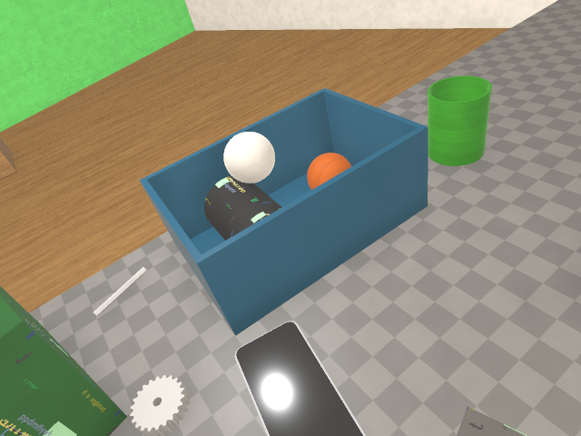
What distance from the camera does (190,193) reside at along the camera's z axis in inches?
21.80

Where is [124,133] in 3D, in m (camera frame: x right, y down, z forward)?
(-1.080, -0.553, 2.612)

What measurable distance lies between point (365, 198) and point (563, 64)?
571mm

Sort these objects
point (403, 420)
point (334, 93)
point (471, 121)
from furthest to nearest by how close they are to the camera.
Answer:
point (334, 93), point (471, 121), point (403, 420)

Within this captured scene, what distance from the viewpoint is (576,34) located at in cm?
82.5

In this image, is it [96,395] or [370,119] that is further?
[370,119]

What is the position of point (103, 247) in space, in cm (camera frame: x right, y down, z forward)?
(-80.2, 12.7, 172.2)

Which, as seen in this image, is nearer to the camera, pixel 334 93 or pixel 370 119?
pixel 370 119

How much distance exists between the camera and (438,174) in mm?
582

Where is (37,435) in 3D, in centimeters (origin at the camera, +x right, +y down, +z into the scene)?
(-20.9, 18.0, 33.2)

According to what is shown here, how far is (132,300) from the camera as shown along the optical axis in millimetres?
524

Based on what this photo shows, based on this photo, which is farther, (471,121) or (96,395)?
(471,121)

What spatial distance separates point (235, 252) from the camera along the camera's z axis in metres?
0.39

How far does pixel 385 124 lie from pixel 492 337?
27.6 cm

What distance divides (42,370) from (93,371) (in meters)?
0.14

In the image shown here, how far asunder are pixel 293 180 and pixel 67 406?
0.42 meters

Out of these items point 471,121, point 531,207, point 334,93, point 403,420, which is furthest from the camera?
point 334,93

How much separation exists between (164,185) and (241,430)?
0.31 meters

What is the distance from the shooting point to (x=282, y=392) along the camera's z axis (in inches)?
14.86

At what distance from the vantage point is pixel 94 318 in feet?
1.69

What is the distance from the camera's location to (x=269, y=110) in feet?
7.87

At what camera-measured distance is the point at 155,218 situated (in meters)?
1.80

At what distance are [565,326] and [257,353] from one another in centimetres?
29.7
